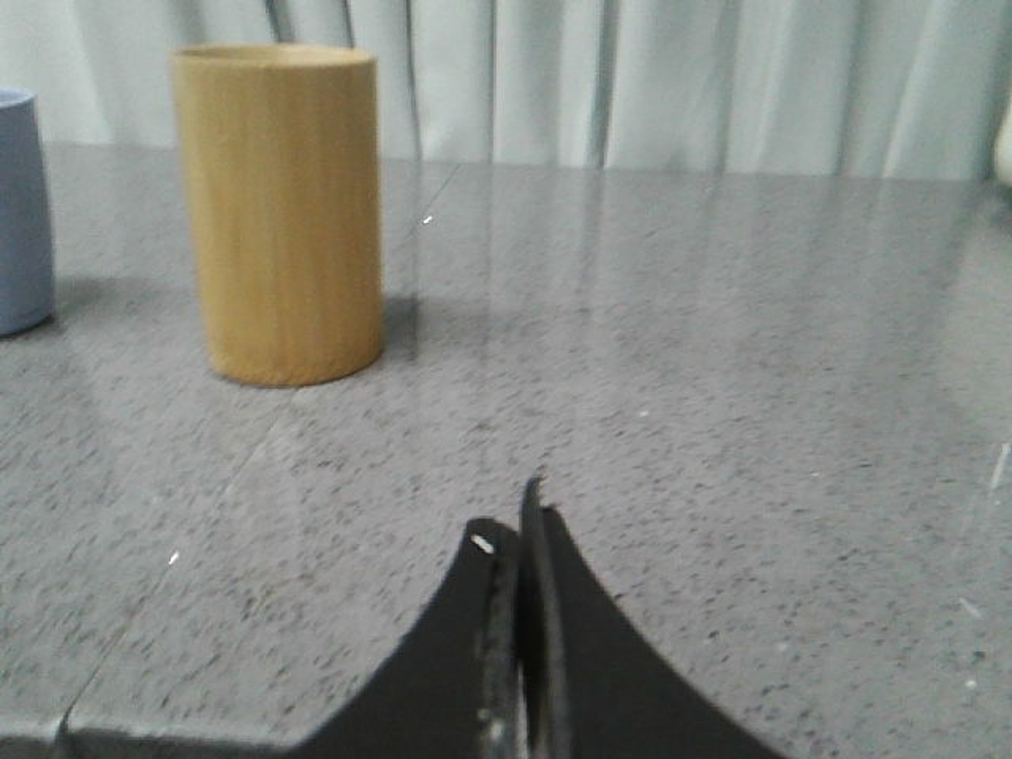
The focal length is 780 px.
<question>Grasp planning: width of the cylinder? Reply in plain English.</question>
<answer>A grasp on the cylinder requires a jaw opening of about 7.7 cm.</answer>
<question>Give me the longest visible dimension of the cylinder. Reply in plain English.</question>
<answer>The estimated length of the cylinder is 15.3 cm.</answer>
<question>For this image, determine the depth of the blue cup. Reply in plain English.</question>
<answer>Looking through the camera, the blue cup is about 36.2 cm away.</answer>
